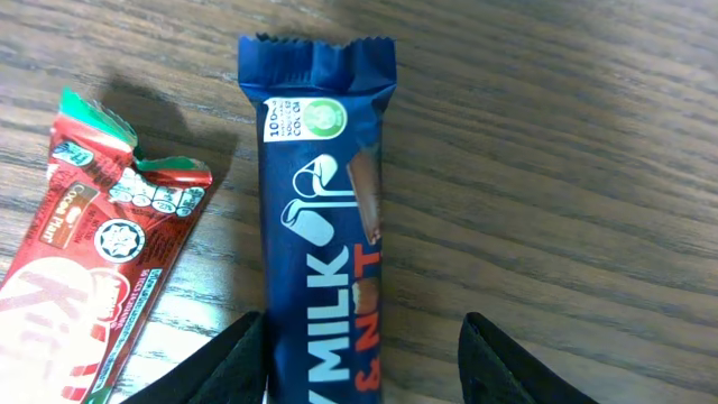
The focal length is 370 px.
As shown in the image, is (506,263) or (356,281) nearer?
(356,281)

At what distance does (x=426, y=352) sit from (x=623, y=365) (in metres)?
0.068

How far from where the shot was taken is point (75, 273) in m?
0.078

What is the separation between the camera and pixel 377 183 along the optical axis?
8.5cm

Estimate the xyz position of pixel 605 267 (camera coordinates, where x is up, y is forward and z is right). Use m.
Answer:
(-0.021, 0.118, 0.079)

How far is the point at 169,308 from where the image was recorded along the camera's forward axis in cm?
10.0

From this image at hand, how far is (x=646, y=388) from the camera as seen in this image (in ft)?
0.394

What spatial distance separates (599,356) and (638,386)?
0.059ft

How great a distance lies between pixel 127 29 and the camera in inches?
3.88

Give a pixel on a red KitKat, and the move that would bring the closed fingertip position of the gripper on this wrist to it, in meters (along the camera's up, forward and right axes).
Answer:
(91, 279), offset (0.017, -0.017, -0.058)

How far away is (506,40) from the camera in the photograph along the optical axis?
0.113 meters

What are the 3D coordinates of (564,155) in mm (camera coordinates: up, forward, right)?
(15, 115, 65)

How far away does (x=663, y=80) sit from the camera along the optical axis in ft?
0.394

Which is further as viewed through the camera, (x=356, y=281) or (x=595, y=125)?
(x=595, y=125)

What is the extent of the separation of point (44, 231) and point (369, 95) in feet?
0.250

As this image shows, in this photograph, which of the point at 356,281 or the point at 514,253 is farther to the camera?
the point at 514,253

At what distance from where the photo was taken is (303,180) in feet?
0.266

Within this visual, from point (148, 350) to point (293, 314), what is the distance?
4.9cm
